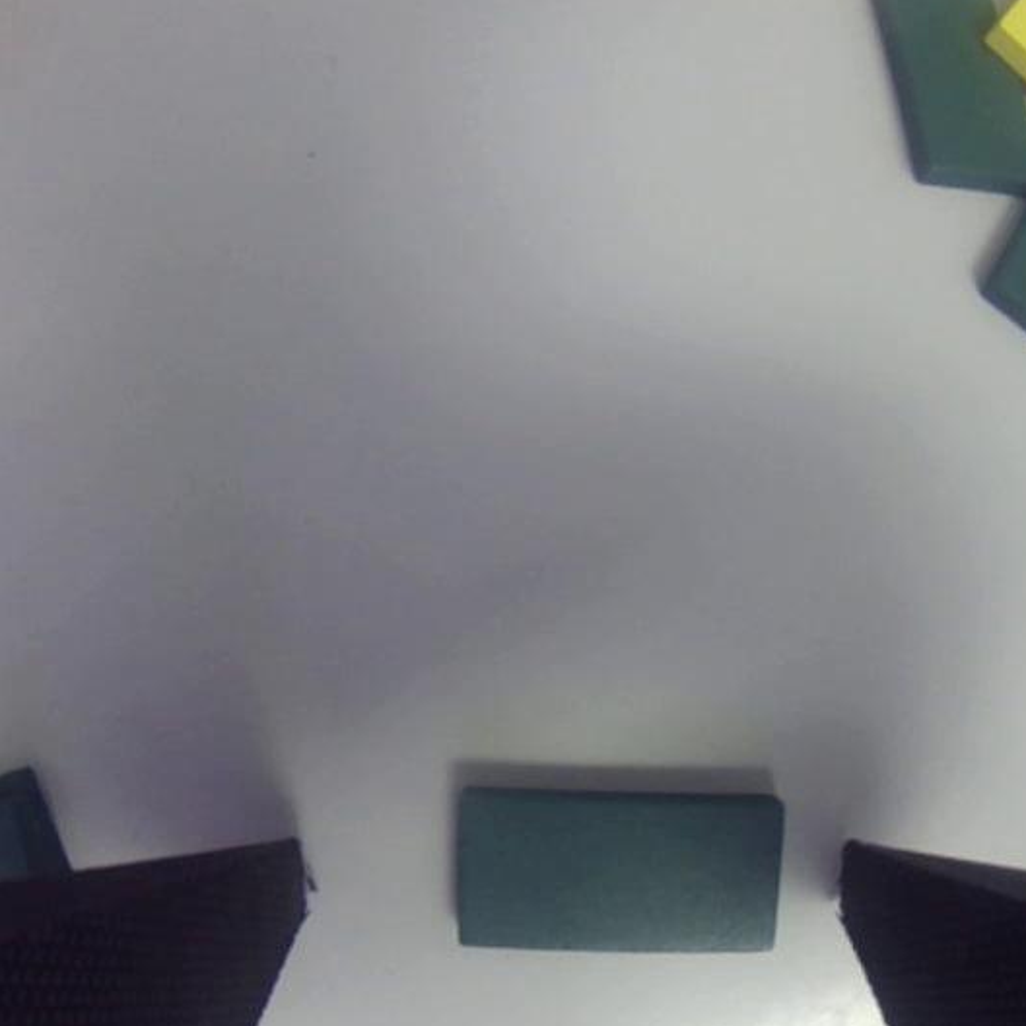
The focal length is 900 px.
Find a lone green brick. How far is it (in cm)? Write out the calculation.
Position in the image: (618, 869)
Edge pixels: (455, 866), (779, 876)
Size in the image = √((779 − 455)² + (876 − 866)²) = 324 px
Real size ≈ 4.3 cm
Depth = focal length × real size / size in the image = 900 × 4.3 / 324 = 11.9 cm
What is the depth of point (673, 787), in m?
0.118
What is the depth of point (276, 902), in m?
0.100
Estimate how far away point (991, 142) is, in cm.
11.2
